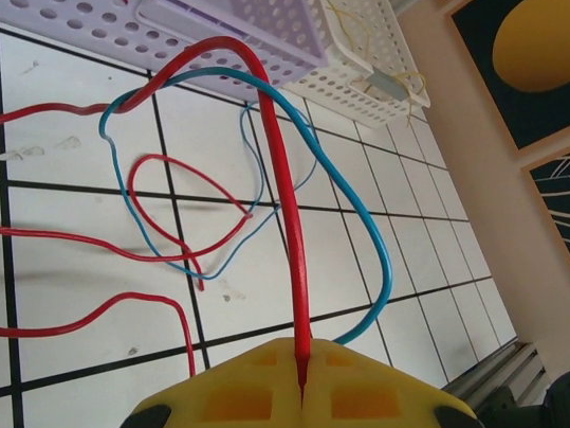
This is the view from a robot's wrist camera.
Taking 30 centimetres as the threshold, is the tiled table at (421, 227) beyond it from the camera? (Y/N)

Y

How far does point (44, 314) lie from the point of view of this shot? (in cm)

20.3 centimetres

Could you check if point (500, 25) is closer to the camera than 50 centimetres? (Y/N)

N

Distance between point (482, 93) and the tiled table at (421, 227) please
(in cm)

37.4 centimetres

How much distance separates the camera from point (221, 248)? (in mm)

299 millimetres

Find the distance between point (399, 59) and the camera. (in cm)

56.9 centimetres

